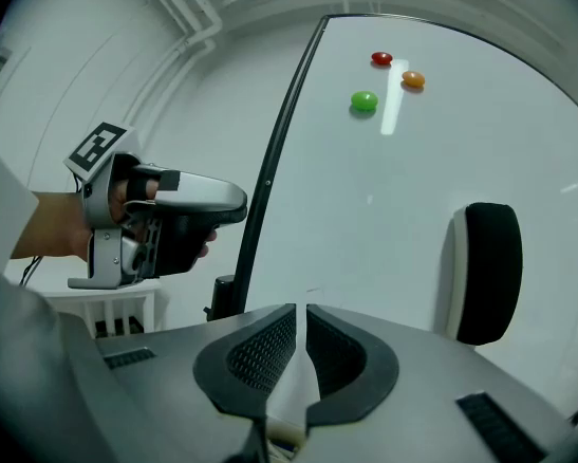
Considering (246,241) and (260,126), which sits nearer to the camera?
(246,241)

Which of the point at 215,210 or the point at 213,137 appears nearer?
the point at 215,210

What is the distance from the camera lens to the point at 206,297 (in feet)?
2.62

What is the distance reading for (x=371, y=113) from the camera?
5.47 inches

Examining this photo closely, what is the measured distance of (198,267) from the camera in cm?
83.8

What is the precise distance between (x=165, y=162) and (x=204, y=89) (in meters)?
0.81

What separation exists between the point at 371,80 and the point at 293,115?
0.12 metres

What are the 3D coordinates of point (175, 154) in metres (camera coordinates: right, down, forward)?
(-0.916, -0.595, 1.071)

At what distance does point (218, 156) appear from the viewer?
35.22 inches

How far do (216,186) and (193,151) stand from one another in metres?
1.18

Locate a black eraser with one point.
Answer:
(486, 272)

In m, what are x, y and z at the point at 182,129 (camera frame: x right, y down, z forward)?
(-0.947, -0.864, 1.113)

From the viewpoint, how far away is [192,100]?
1164 mm

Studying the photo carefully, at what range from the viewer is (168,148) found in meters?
1.13

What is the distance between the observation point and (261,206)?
0.548 feet

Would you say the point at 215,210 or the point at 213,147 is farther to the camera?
the point at 213,147

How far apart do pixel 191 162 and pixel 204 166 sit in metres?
0.16

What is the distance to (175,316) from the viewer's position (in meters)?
0.86
